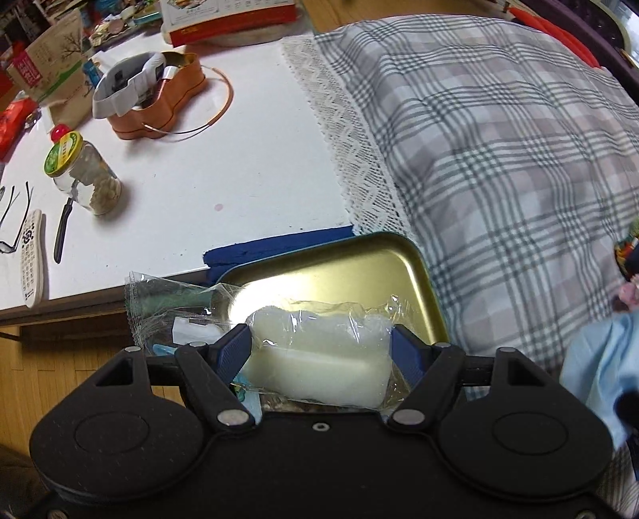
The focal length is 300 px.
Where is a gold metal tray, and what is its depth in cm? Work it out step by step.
Location: (367, 269)
Opposite edges: (233, 268), (432, 290)
Size in the image = sqrt((432 - 233)^2 + (290 - 268)^2) = 200 px
True size ≈ 18.7 cm
Depth = focal length * true size / size in the image = 300 * 18.7 / 200 = 28.1 cm
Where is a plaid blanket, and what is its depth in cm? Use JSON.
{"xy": [507, 146], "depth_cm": 25.8}
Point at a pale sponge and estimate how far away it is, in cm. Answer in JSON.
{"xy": [334, 359], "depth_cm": 14.3}
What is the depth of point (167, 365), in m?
0.09
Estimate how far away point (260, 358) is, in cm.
14.4
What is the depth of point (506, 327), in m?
0.22
